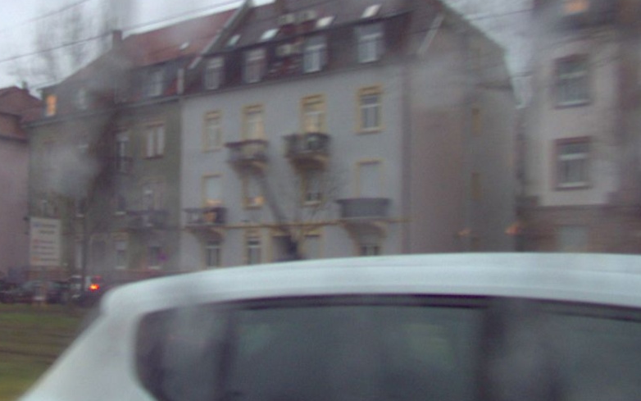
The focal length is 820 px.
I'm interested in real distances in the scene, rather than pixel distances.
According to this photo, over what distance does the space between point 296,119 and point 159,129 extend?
9.95m

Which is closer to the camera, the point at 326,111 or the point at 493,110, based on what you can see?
the point at 326,111

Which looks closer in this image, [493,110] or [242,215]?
[242,215]

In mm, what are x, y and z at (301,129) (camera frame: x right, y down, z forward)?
(-1201, -3644, 44292)

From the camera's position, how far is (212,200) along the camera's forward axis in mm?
47191

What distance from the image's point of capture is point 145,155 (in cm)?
4986

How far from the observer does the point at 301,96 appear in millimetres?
44374

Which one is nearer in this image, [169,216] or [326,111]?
[326,111]

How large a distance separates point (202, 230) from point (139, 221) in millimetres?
5055

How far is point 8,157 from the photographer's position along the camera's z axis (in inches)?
2409

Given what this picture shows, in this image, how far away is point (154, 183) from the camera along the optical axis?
1946 inches

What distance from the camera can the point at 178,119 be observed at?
48.7 m

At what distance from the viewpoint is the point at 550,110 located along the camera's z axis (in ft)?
124

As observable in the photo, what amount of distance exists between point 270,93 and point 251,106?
150 cm

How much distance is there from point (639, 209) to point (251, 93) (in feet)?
66.8

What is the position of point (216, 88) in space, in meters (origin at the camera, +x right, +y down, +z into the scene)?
(-6.14, -6.30, 47.77)

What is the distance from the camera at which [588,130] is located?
37.1m

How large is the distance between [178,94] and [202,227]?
8.30 meters

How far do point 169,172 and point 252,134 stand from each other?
20.2ft

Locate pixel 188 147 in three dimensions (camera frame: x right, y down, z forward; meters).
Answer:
(-7.94, -3.08, 48.13)

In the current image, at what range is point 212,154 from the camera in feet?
155
